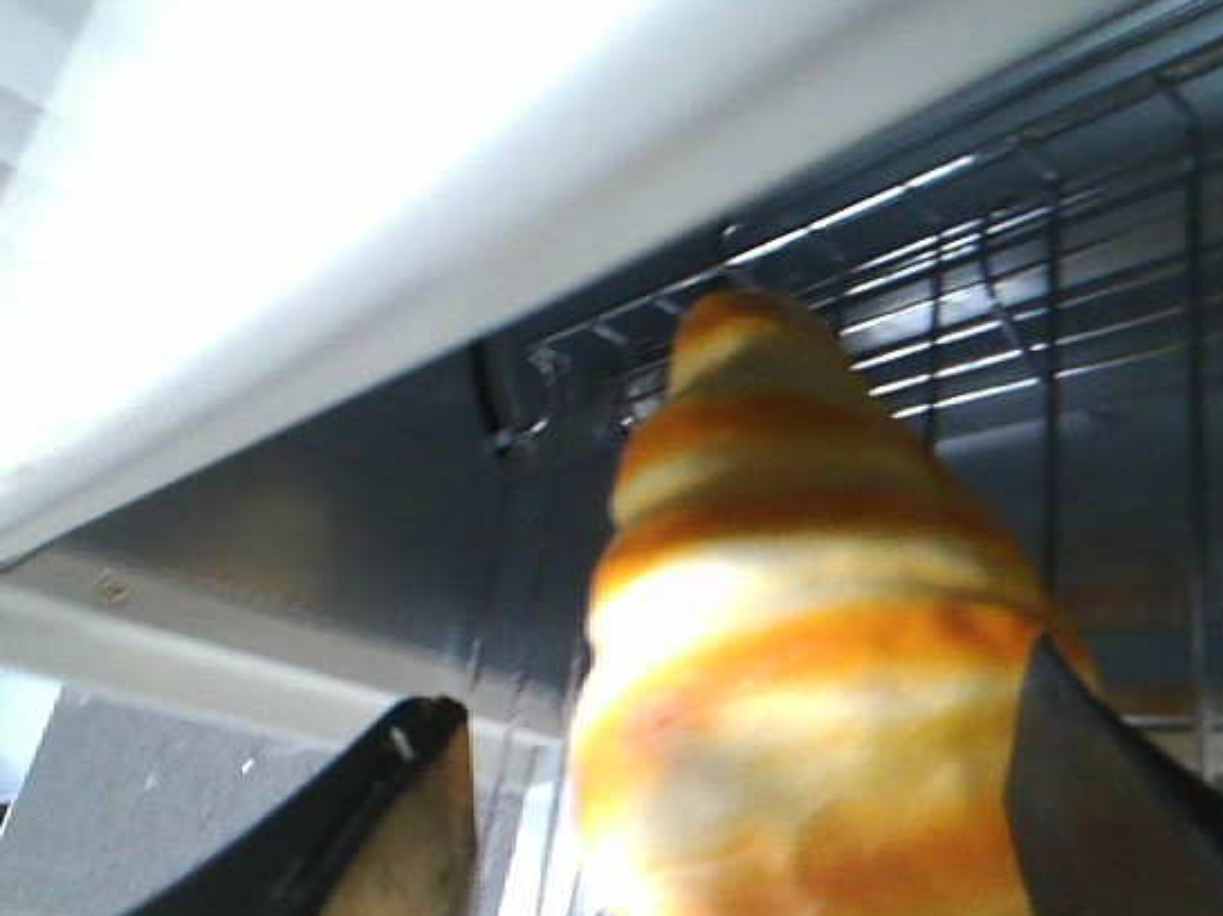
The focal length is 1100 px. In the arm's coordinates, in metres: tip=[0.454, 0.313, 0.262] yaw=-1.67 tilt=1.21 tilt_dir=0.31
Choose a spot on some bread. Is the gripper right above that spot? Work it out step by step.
Bread: pixel (808, 721)
Where the gripper would land: (821, 801)
Gap right in the image ≈ 0.001 m
Gap up in the image ≈ 0.007 m
Image right, in the arm's axes = (cos(yaw), sin(yaw)) = (cos(-1.67), sin(-1.67)) = (-0.099, -0.995)
Image up, in the arm's axes = (-sin(yaw), cos(yaw)) = (0.995, -0.099)
Move = gap right × image right + gap up × image up = 0.001 × (-0.099, -0.995) + 0.007 × (0.995, -0.099) = (0.007, -0.002) m
Target = tip + move = (0.454, 0.313) + (0.007, -0.002) = (0.461, 0.311) m
Distance to move = √(0.007² + (-0.002)²) = 0.007 m
Lined up (within 0.02 m)? 0.007 < 0.02, so yes
